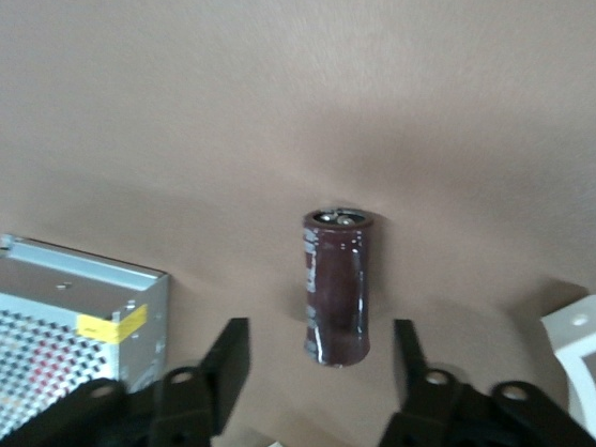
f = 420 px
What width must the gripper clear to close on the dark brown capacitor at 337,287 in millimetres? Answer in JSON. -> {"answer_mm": 25}
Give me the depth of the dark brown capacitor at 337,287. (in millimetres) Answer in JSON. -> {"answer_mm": 162}
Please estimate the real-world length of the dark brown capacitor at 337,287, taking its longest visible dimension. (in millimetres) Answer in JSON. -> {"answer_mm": 65}
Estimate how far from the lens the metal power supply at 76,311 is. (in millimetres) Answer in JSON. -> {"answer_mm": 175}
